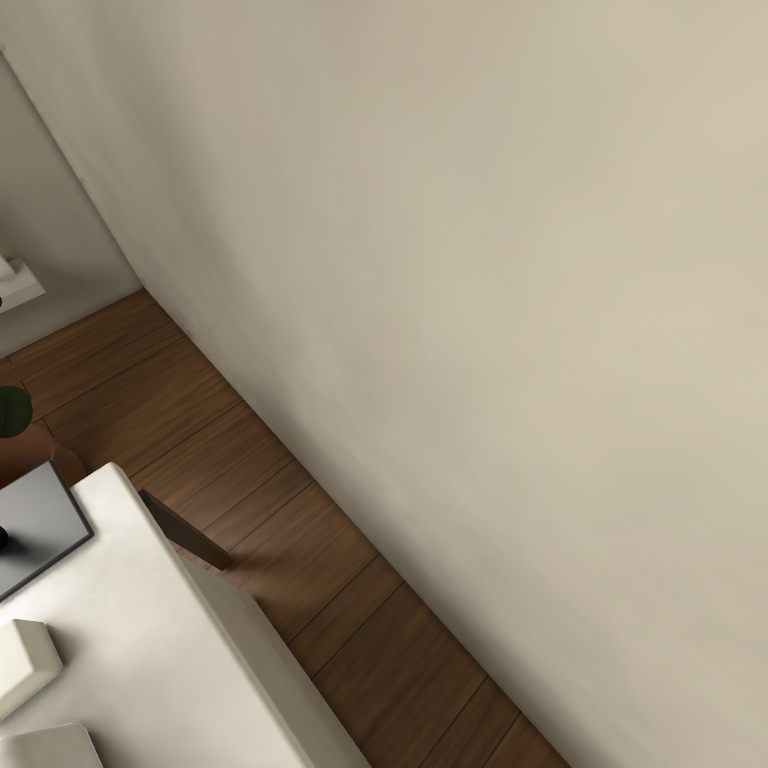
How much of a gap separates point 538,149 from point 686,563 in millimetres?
375

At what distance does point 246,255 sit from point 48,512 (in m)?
0.652

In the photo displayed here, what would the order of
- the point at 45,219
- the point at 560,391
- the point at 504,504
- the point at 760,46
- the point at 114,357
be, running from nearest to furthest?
the point at 760,46
the point at 560,391
the point at 504,504
the point at 45,219
the point at 114,357

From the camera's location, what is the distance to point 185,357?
2.056m

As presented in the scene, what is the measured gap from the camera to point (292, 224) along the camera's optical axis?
1.874 ft

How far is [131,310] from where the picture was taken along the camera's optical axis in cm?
221.4

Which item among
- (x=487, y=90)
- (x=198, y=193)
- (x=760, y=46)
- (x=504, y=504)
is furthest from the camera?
(x=198, y=193)

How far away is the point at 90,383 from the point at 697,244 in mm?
2314

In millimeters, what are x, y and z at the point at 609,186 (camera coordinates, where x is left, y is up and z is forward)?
(-131, 115, 246)

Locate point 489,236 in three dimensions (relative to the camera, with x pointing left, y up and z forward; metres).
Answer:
(-0.083, 0.116, 0.333)

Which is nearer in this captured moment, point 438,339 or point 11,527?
point 438,339

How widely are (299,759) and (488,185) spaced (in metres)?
0.842

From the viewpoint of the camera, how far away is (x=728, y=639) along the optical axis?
39.9 centimetres

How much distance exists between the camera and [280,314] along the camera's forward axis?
83.2 centimetres

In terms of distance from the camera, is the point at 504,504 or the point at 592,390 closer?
the point at 592,390

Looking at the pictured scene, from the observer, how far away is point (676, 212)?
0.749 ft

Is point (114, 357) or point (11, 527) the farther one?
point (114, 357)

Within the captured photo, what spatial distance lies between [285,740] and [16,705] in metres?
0.435

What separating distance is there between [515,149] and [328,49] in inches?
7.52

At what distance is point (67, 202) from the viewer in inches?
71.51

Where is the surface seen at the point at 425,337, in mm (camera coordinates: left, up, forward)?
(-48, 54, 487)

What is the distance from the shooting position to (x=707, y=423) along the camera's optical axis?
11.28 inches

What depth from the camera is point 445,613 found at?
52.47 inches
